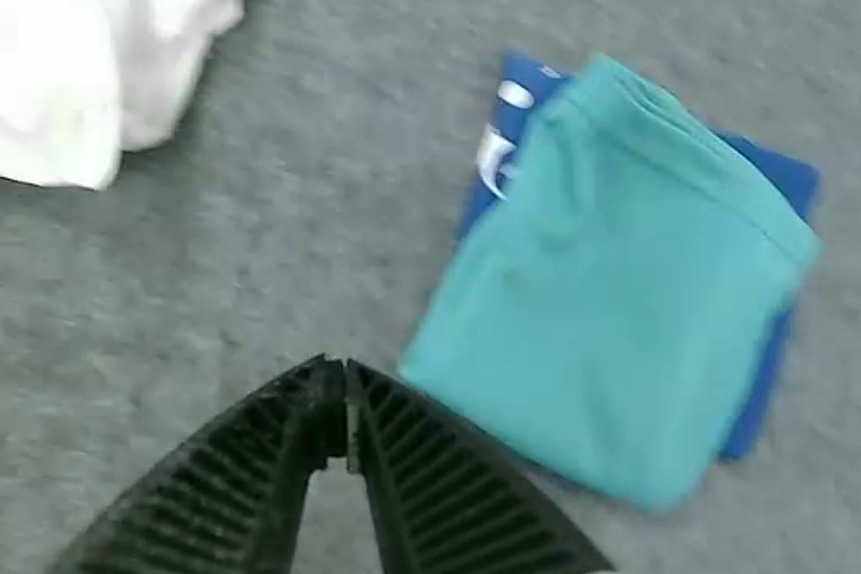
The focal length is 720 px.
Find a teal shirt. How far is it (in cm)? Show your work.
Pixel: (597, 324)
Edge pixels: (526, 456), (712, 135)
Apparent span = sqrt((712 - 526)**2 + (456 - 135)**2) = 371 px
Actual span ~ 15.9 cm
Depth = focal length * actual span / apparent span = 720 * 15.9 / 371 = 30.9 cm
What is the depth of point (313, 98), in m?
0.32
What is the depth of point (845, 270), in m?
0.41
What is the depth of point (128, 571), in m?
0.08
